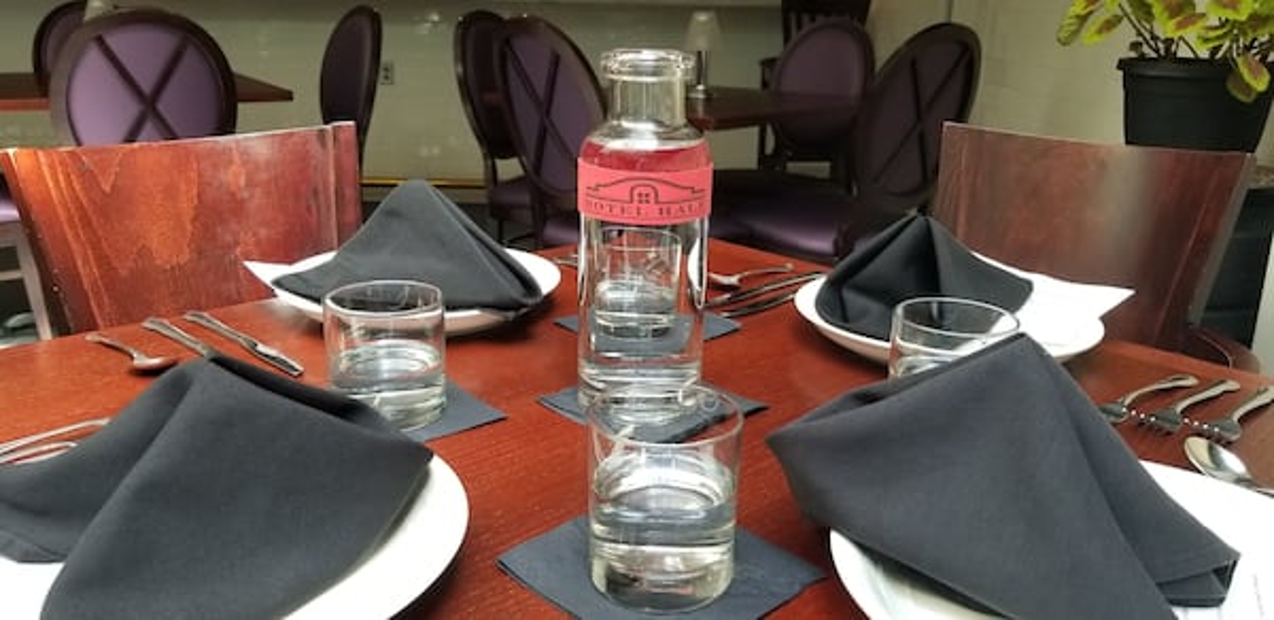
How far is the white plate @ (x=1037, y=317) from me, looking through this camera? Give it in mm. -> ~1147 millimetres.
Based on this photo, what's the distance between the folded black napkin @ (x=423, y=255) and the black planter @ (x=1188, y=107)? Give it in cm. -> ~143.7 centimetres.
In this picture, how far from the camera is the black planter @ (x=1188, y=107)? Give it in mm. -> ~2188 millimetres.
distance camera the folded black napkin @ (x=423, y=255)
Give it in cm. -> ~115.8 centimetres.
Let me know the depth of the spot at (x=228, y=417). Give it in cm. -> ~78.7 centimetres.
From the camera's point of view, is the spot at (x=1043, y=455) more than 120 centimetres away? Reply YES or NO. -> NO.
